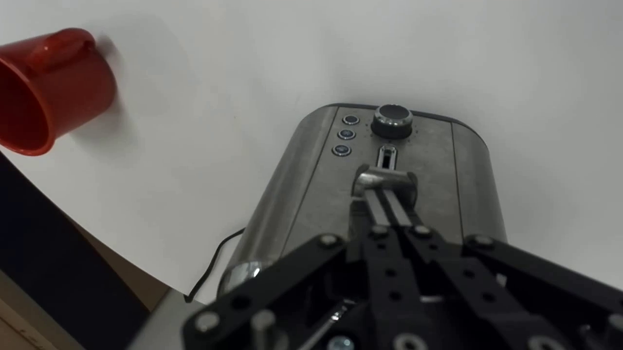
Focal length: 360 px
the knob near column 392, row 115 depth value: 23.5 cm.
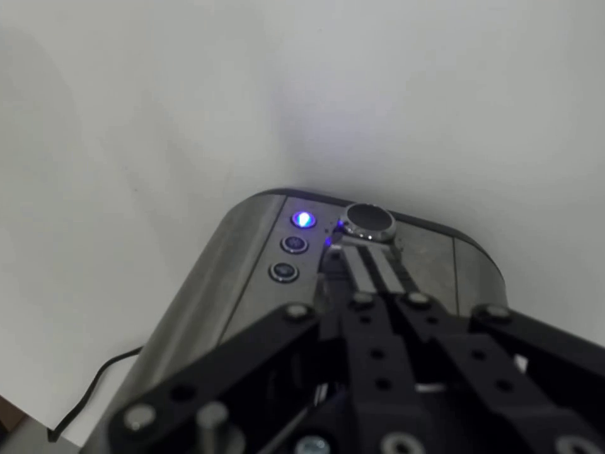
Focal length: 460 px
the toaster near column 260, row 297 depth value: 17.5 cm.
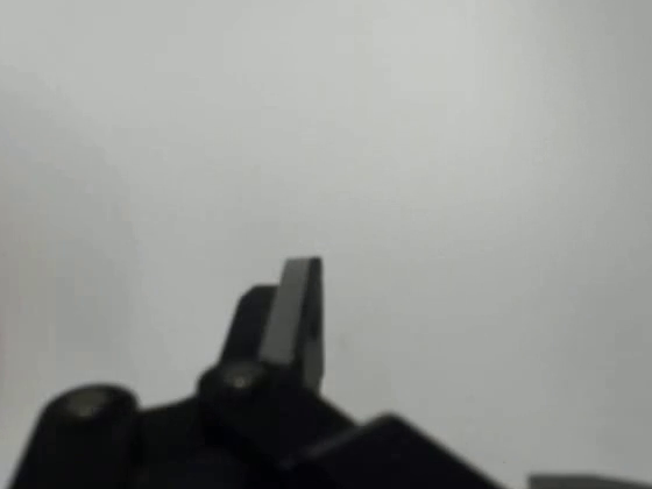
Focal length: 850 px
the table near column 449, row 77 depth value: 39.4 cm.
